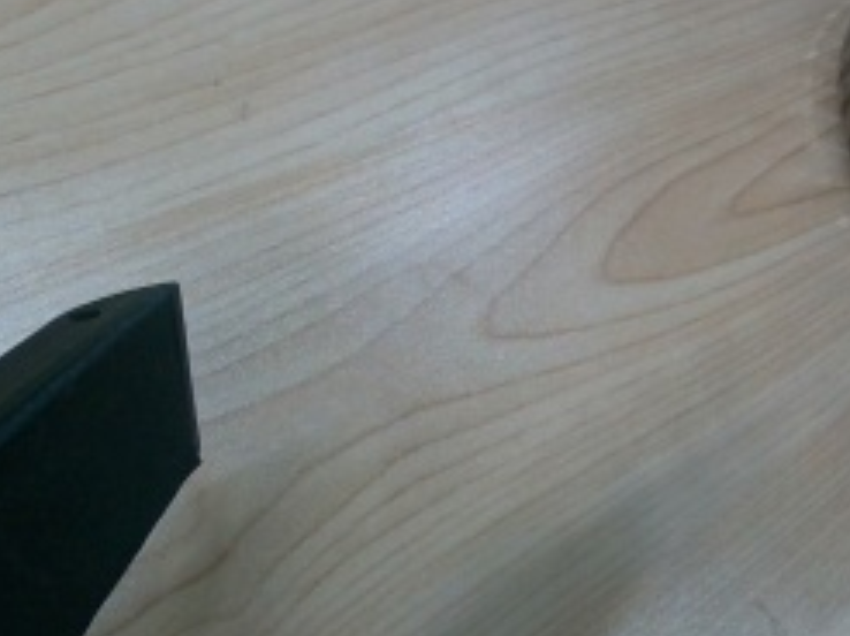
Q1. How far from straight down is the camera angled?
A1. 29 degrees

